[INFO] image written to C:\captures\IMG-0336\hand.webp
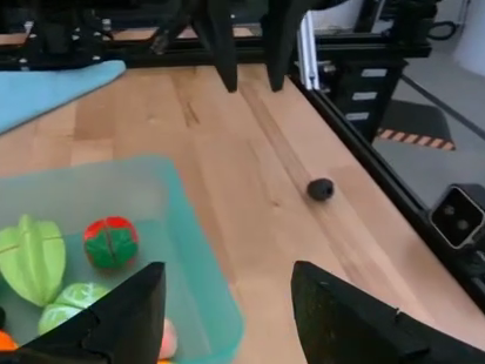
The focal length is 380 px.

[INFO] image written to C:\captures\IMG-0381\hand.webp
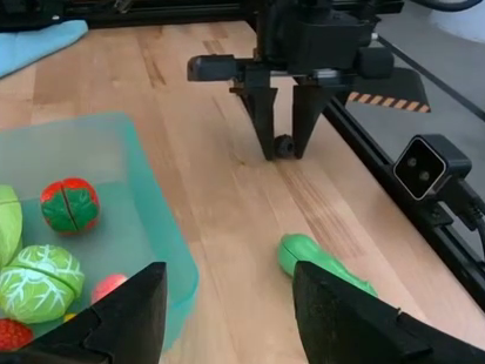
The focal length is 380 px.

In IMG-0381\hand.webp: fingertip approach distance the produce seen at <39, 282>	10.3 centimeters
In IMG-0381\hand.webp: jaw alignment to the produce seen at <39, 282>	left 10.3 centimeters; down 6.0 centimeters
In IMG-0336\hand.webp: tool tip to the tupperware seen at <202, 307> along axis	15.2 centimeters
